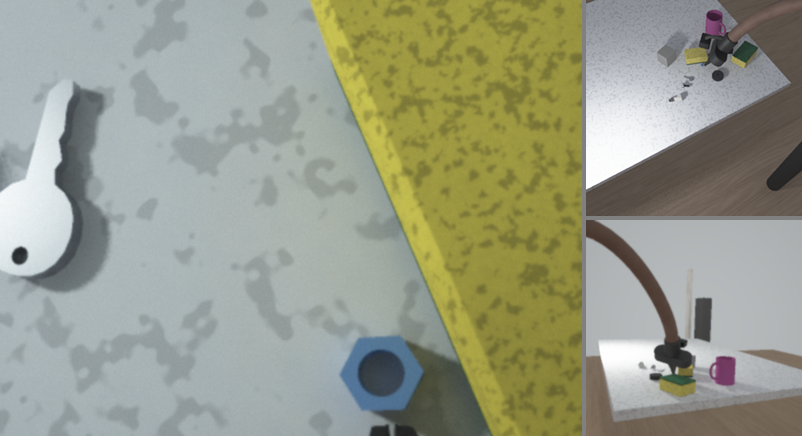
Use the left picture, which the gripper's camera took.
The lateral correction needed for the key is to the left.
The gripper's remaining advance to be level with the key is 0.034 metres.
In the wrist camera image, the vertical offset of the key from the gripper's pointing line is 0.034 metres up.
